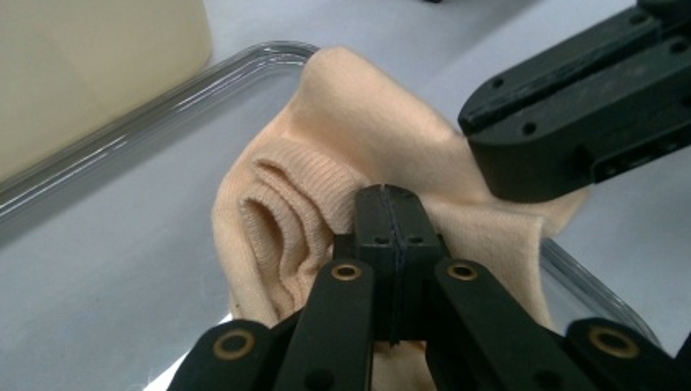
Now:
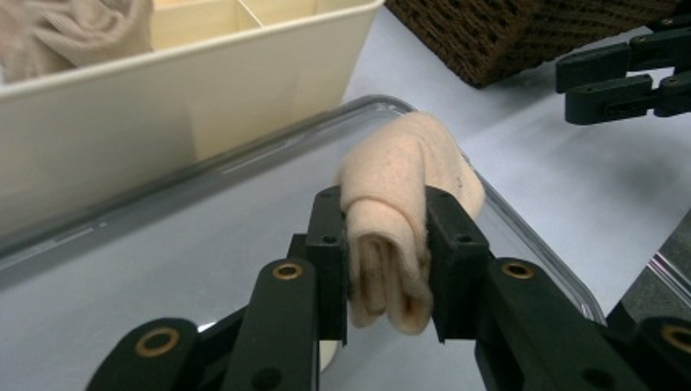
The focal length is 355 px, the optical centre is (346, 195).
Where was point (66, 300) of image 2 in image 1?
out of view
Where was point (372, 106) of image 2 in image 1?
[263, 58]
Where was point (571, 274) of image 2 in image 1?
[603, 289]
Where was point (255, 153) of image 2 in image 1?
[59, 175]
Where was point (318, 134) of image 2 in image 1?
[170, 123]
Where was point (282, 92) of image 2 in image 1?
[38, 69]
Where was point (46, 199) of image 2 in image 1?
out of view
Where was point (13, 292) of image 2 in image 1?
out of view
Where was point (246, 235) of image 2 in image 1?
[30, 320]
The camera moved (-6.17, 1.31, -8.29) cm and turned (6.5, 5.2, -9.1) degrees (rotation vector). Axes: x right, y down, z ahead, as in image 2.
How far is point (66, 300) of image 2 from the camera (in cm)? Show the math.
In image 1: out of view, so can't triangulate
Depth by eye ≈ 14.5 cm
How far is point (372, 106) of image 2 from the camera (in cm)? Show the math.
In image 1: (263, 58)
Lens distortion: small
Without the rotation = (263, 58) rotated by (-6.5, -5.2, 9.1) degrees = (252, 86)
Shift in x = 252 - 372 = -120 px
Pixels from centre = 252 - 346 = -94 px
Depth = (focal length × move right - pixels from centre × move ahead) / shift = (355 × (-6.17) - (-94) × (-8.29)) / (-120) = (-2190.35 - 779.26) / (-120) = -2969.61 / (-120) = 24.7 cm
